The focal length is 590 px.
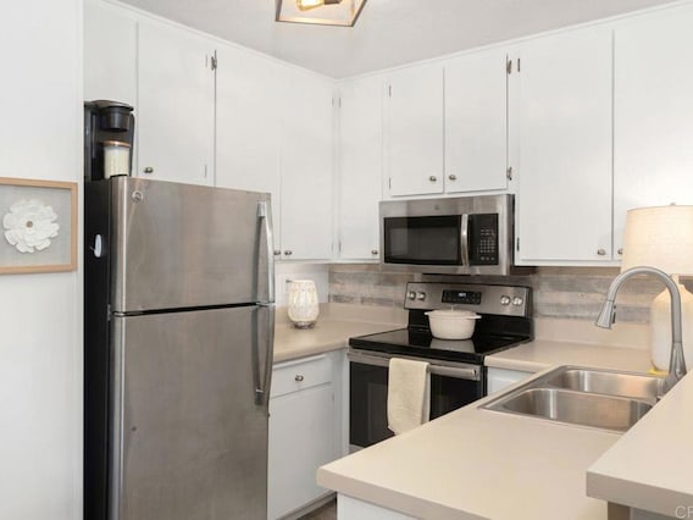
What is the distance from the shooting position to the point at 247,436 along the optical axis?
7.76 feet

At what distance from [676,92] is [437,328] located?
1511 millimetres

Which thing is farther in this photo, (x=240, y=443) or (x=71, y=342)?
(x=240, y=443)

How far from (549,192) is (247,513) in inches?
76.8

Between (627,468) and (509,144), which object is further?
(509,144)

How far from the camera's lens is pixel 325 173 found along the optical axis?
11.3ft

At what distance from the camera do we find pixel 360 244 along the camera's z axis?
3.42 metres

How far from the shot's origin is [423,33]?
2.74 meters

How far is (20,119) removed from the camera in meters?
1.78

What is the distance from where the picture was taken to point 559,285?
9.80 feet

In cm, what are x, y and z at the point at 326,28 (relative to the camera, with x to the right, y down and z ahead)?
(-9, -106, 269)

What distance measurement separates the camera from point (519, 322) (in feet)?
9.93

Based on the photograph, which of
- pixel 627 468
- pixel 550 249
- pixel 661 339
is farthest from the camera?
pixel 550 249

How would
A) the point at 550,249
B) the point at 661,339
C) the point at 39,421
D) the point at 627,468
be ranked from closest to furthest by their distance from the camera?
1. the point at 627,468
2. the point at 39,421
3. the point at 661,339
4. the point at 550,249

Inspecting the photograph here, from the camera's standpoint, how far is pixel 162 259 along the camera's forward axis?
204 cm

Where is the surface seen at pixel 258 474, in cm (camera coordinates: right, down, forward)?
(-37, 89, 244)

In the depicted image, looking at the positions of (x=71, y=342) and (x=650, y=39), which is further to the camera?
(x=650, y=39)

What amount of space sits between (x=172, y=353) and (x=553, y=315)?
192cm

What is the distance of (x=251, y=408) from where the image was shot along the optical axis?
2.38 m

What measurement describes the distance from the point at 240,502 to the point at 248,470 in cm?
13

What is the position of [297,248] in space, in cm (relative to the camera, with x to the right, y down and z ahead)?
(-28, -6, 326)

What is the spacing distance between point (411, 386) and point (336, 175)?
1.41 m

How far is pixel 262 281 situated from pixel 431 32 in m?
1.40
